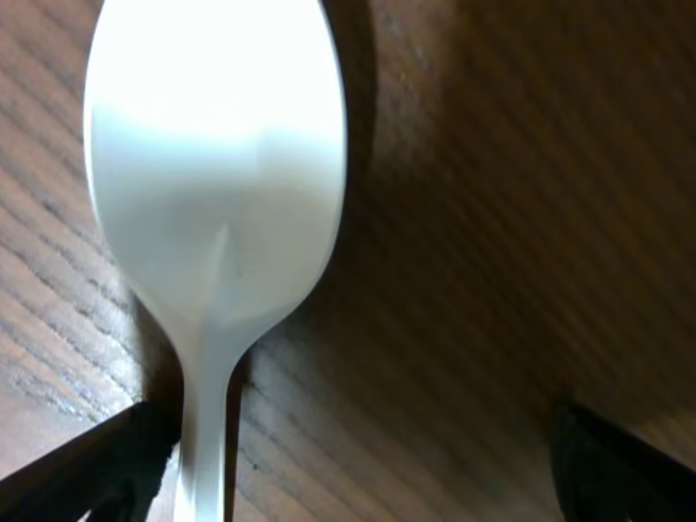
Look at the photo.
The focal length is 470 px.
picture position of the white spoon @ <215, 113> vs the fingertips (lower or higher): higher
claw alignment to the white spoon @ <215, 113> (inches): left by 0.8, then up by 2.4
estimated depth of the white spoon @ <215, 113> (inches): 2.7
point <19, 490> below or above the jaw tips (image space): below
